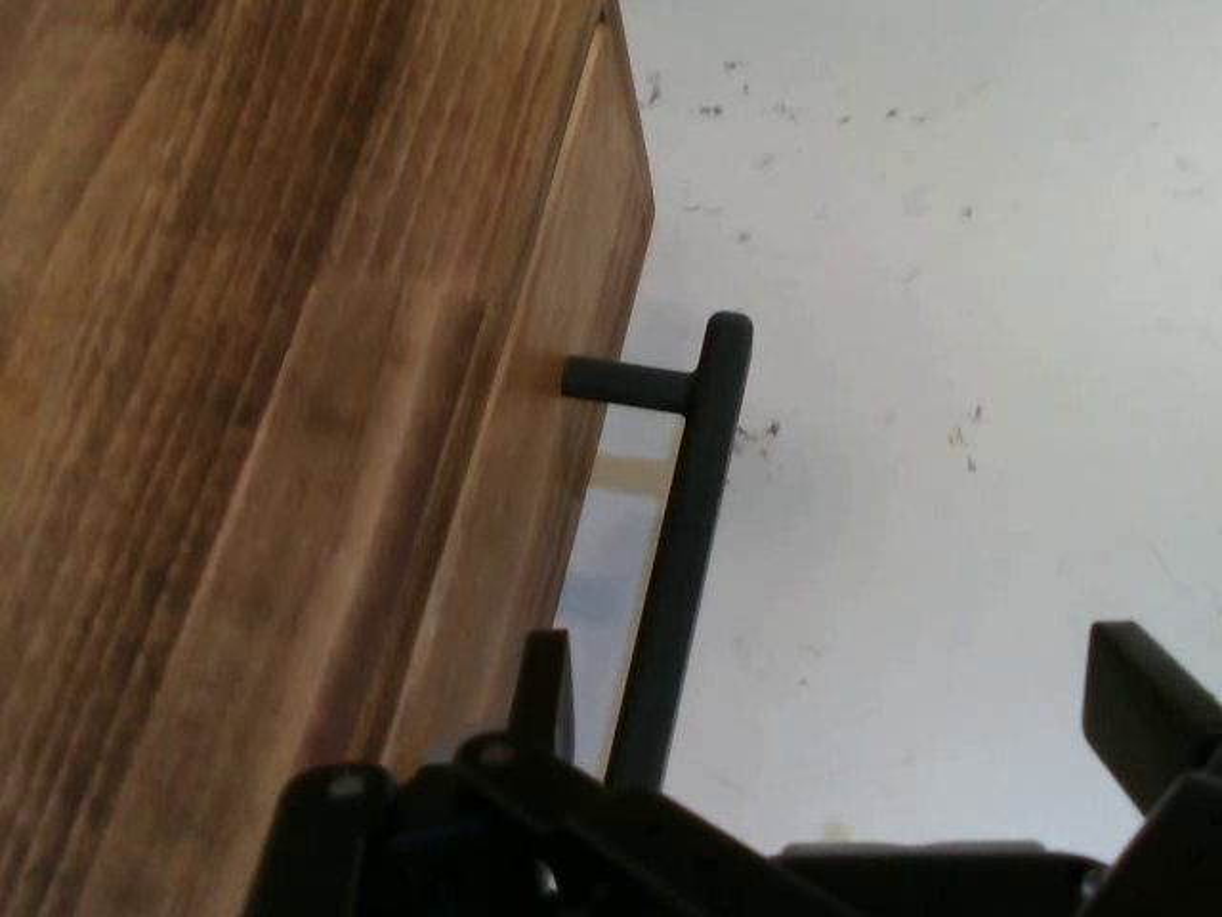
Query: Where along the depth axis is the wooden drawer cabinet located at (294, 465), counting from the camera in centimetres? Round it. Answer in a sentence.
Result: In camera coordinates, the wooden drawer cabinet located at (294, 465) has a depth of 28 centimetres.
